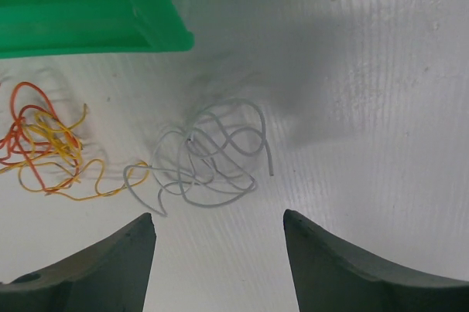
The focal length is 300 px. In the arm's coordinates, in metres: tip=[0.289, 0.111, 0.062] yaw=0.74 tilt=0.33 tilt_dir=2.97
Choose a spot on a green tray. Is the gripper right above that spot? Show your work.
Green tray: at (15, 23)
Where the gripper would land: (236, 164)
Gap right in the picture ≈ -0.080 m
Gap up in the picture ≈ 0.084 m
Picture right, in the arm's axes = (cos(yaw), sin(yaw)) = (cos(0.74), sin(0.74)) = (0.738, 0.674)
Picture up, in the arm's axes = (-sin(yaw), cos(yaw)) = (-0.674, 0.738)
Move = gap right × picture right + gap up × picture up = -0.080 × (0.738, 0.674) + 0.084 × (-0.674, 0.738) = (-0.116, 0.008) m
New position = tip + move = (0.289, 0.111) + (-0.116, 0.008) = (0.173, 0.119) m
Distance to move = √((-0.116)² + 0.008²) = 0.116 m
Lined up (within 0.02 m)? 0.116 ≥ 0.02, so no
